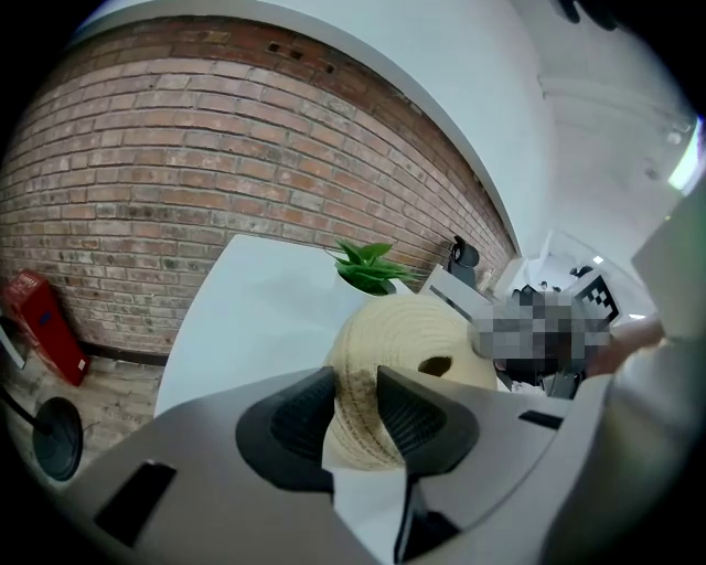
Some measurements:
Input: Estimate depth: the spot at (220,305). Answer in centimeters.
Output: Somewhere near 23.0 centimeters.
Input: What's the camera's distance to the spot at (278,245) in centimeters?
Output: Roughly 52.8 centimeters.
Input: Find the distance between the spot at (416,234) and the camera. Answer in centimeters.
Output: Estimated at 85.9 centimeters.
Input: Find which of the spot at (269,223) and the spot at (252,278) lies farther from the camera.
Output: The spot at (269,223) sits farther back.
